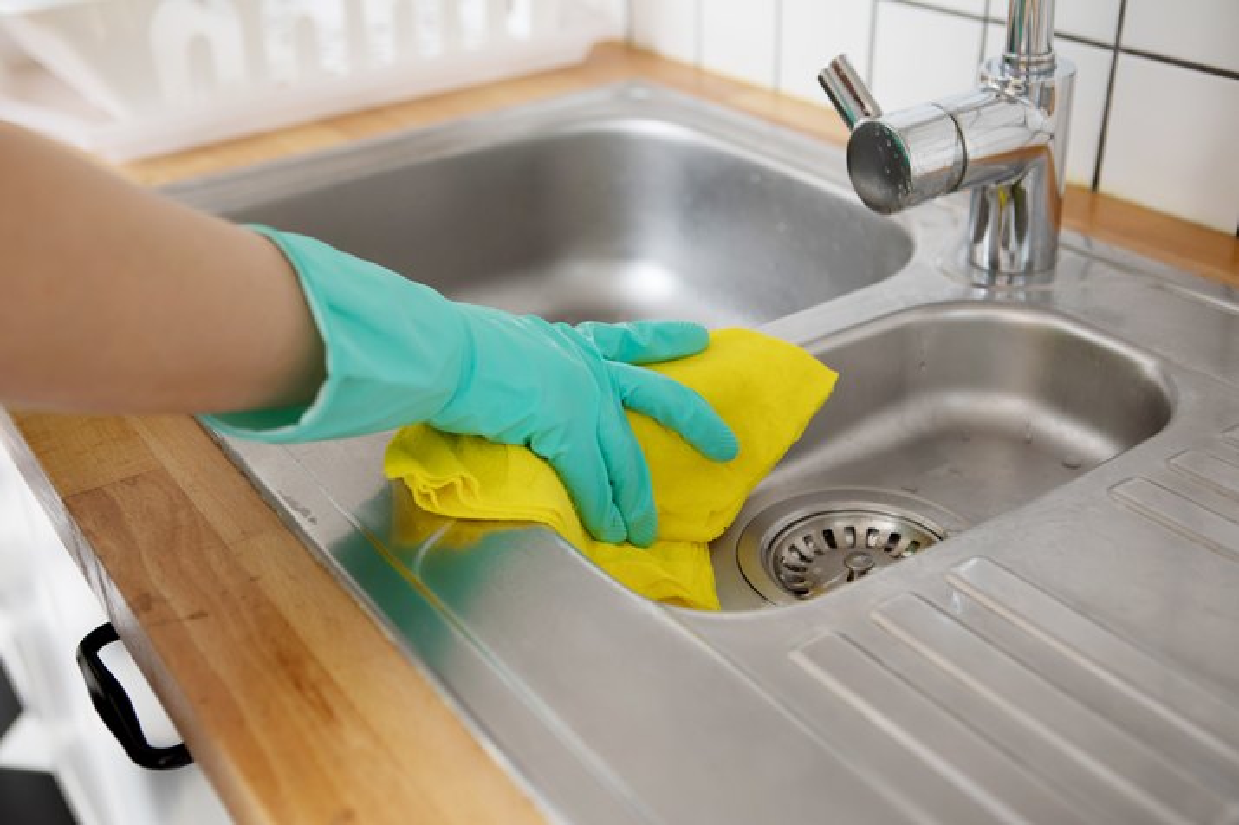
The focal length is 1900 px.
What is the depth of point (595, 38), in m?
1.380
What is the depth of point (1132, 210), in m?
1.064
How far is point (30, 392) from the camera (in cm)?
70.7
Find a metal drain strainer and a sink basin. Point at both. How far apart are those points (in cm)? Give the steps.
Metal drain strainer: pixel (834, 541), depth ≈ 97.9 cm
Sink basin: pixel (583, 220), depth ≈ 127.8 cm
Gap across the image ≈ 23.7 cm
Depth gap = 127.8 − 97.9 = 29.9 cm
Total distance = √(gap across the image² + depth gap²) = √(23.7² + 29.9²) = 38.2 cm
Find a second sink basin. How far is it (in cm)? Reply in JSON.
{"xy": [936, 439], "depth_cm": 102.3}
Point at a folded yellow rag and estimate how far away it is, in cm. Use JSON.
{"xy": [678, 468], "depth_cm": 92.0}
